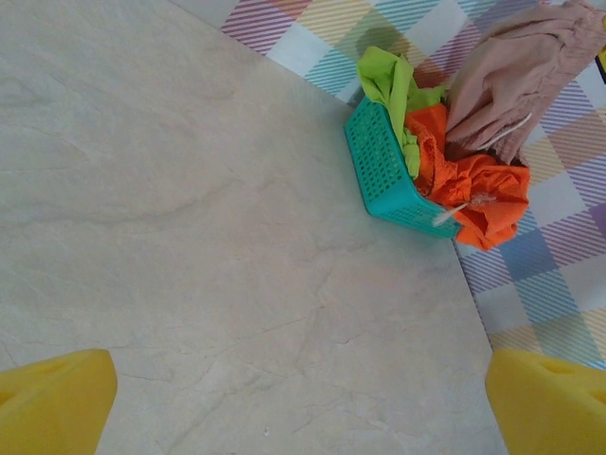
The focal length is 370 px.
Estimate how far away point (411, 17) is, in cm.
60.3
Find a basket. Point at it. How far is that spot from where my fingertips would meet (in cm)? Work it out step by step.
Where the fingertips would meet: pixel (300, 369), depth ~ 9.3 cm
Basket: pixel (383, 171), depth ~ 58.2 cm
Forward = object depth - fingertip depth = 58.2 - 9.3 = 48.9 cm
Right of the fingertips ~ 13.4 cm
Down from the fingertips ~ -12.5 cm
Distance = sqrt(forward**2 + right**2 + down**2) = sqrt(48.9**2 + 13.4**2 + (-12.5)**2) = 52.2 cm
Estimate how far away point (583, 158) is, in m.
0.725
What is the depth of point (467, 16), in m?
0.625
